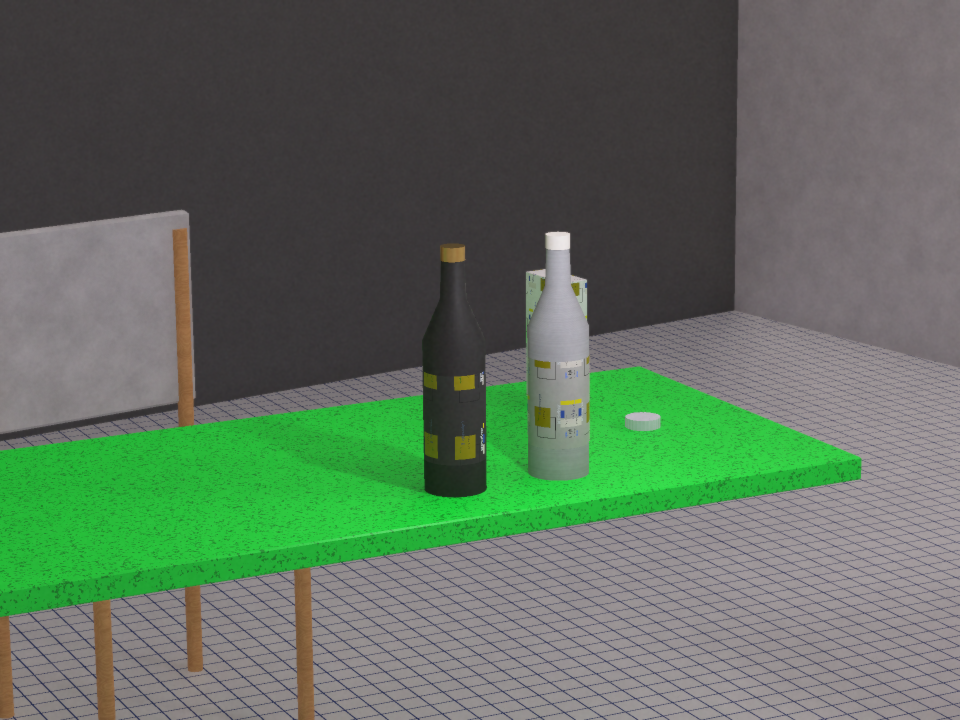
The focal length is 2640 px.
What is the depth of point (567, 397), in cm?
322.1
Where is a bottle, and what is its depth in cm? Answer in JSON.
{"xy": [558, 373], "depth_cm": 321.3}
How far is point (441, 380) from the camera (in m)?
3.15
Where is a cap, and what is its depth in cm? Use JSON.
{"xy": [642, 421], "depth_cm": 346.6}
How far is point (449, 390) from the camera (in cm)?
314.7
